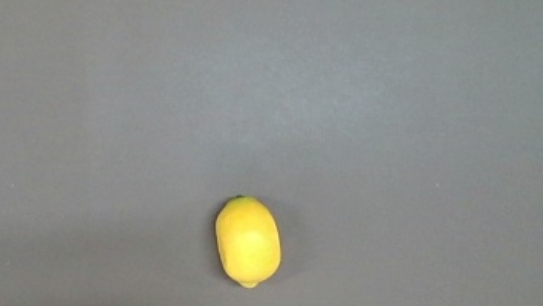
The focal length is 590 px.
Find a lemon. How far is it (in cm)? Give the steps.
Position in the image: (247, 227)
Edge pixels: (242, 195), (254, 285)
Span in the image = √((254 - 242)² + (285 - 195)²) = 91 px
Physical span ≈ 8.7 cm
Depth = focal length × physical span / span in the image = 590 × 8.7 / 91 = 56.4 cm
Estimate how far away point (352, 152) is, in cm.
61.0
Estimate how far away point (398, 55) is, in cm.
59.7
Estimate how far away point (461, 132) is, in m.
0.61
